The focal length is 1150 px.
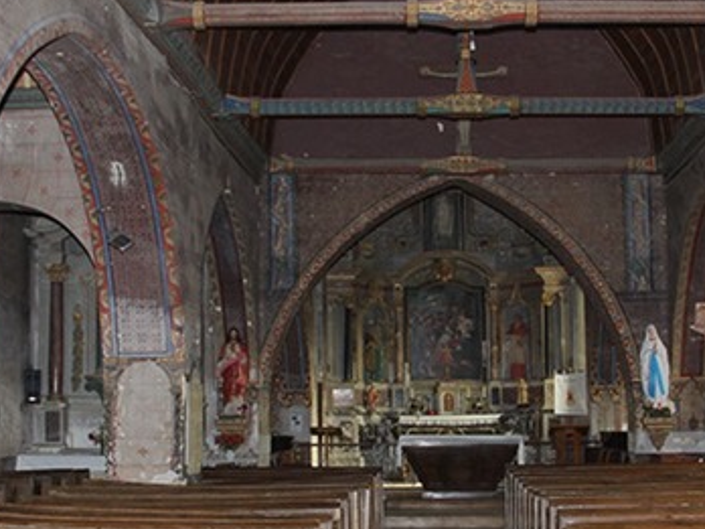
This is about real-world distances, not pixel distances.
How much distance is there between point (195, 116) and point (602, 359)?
11.1m

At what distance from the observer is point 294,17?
33.7ft

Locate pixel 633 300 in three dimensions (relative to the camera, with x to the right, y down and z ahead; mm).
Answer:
(4041, 519, 16283)

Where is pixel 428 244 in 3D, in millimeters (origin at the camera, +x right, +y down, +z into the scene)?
(1510, -400, 22760)

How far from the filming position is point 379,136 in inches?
683

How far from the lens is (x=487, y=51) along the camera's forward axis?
16.8m

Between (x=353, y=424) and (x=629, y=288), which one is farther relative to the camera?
(x=353, y=424)

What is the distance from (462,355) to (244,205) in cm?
921

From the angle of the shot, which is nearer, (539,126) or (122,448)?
(122,448)

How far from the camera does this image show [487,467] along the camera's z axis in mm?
15615

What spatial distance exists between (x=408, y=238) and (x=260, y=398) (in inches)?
308

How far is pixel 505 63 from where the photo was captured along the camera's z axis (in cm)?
1680

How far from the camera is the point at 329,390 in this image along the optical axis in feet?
73.6

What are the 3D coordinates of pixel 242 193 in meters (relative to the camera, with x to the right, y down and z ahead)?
(-1.45, -0.93, 15.52)

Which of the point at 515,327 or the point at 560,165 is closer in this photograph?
the point at 560,165

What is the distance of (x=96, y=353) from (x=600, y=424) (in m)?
9.15

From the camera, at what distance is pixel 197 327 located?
39.3ft

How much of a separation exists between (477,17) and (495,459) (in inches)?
299

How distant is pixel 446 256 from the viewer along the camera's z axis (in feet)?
74.5

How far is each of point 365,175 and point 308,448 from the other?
20.7 feet

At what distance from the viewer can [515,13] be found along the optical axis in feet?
31.8

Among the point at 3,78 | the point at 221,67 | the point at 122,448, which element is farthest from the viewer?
the point at 221,67

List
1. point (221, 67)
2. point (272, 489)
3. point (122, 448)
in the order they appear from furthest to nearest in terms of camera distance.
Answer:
point (221, 67)
point (122, 448)
point (272, 489)
